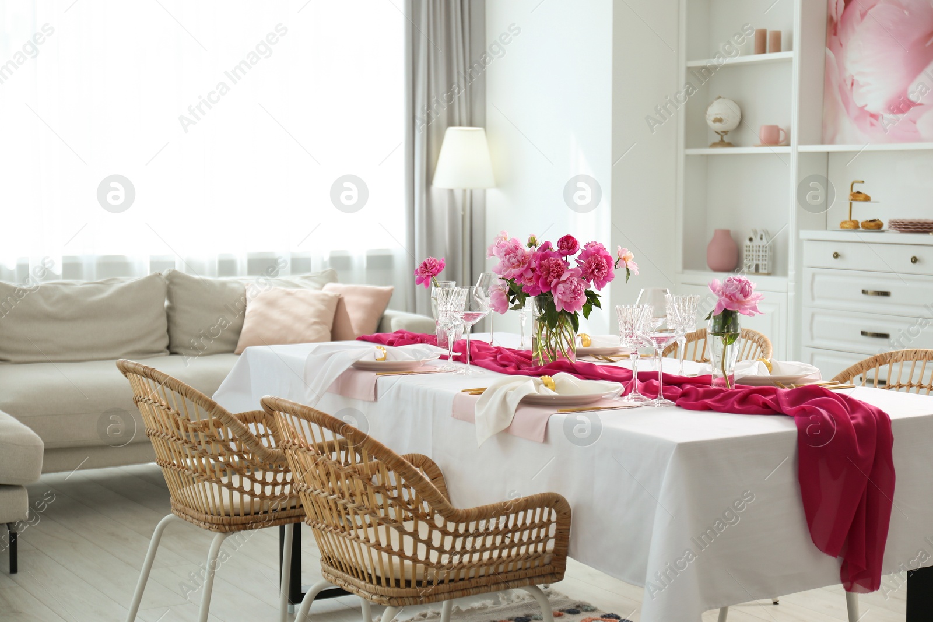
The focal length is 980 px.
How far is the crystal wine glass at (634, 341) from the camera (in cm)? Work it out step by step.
Opposite edges: (634, 304), (634, 402)
Real size ~ 21.4 cm
Size in pixels = 402 - 304 = 98 px
Depth = focal length * real size / size in pixels = 980 * 21.4 / 98 = 214.0 cm
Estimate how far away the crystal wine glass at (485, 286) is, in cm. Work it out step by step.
Opposite edges: (496, 274), (490, 344)
Real size ~ 19.4 cm
Size in pixels = sqrt((496 - 490)**2 + (344 - 274)**2) = 70 px
Depth = focal length * real size / size in pixels = 980 * 19.4 / 70 = 271.6 cm
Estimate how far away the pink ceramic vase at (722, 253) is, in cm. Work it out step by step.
Opposite edges: (722, 228), (722, 271)
Real size ~ 21.8 cm
Size in pixels = 271 - 228 = 43 px
Depth = focal length * real size / size in pixels = 980 * 21.8 / 43 = 496.8 cm
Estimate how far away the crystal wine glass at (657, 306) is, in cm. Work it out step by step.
Opposite edges: (654, 287), (654, 328)
Real size ~ 9.2 cm
Size in pixels = 328 - 287 = 41 px
Depth = focal length * real size / size in pixels = 980 * 9.2 / 41 = 219.9 cm
